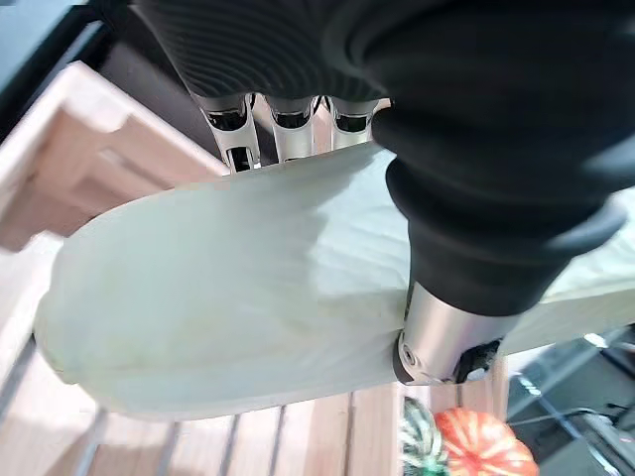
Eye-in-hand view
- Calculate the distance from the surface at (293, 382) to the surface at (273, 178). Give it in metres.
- The distance is about 0.079 m.
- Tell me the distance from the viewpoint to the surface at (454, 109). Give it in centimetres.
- I'd say 5.4 cm.
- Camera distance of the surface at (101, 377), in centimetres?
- 11.5 cm, roughly.
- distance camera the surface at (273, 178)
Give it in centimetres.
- 12.4 cm or so.
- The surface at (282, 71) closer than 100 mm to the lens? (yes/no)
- Yes.
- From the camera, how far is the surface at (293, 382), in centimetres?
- It's 11.6 cm away.
